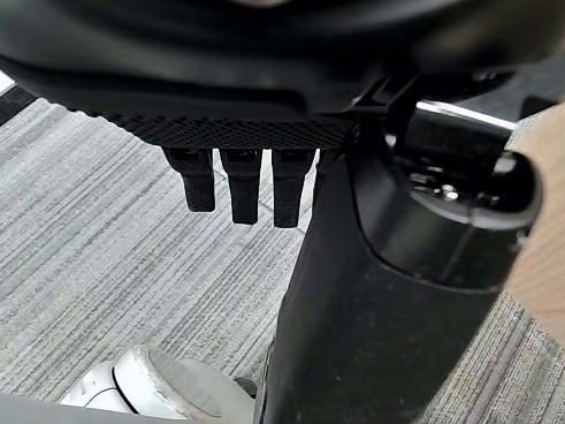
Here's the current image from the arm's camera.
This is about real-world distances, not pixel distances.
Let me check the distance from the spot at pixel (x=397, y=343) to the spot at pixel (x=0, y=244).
Just about 67.9 centimetres.

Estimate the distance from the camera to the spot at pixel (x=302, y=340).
8.4 centimetres from the camera.

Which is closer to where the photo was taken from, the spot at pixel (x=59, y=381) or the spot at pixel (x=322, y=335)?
The spot at pixel (x=322, y=335) is closer to the camera.

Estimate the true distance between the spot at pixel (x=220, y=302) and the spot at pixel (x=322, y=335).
Approximately 46.3 centimetres.

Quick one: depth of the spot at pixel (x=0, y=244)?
It's 55.1 centimetres away.

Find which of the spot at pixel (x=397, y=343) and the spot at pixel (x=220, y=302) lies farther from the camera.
the spot at pixel (x=220, y=302)

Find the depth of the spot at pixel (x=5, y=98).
Somewhere near 64.3 centimetres.

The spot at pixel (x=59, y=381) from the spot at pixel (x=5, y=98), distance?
Close to 52.6 centimetres.

